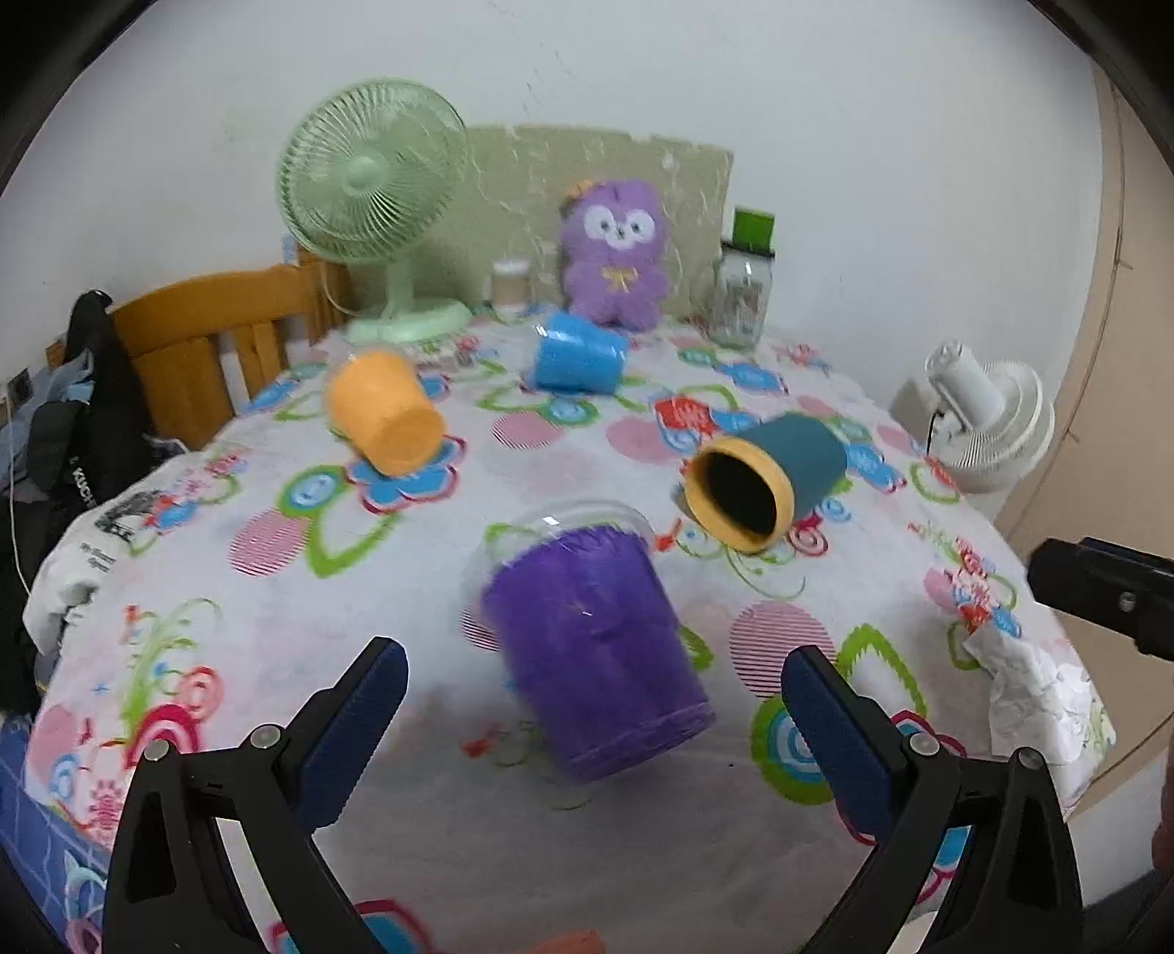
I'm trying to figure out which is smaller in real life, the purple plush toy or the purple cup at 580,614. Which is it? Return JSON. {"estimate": "purple cup"}
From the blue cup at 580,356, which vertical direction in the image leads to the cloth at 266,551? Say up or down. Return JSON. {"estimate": "down"}
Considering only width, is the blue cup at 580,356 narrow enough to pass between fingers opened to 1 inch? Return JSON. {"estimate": false}
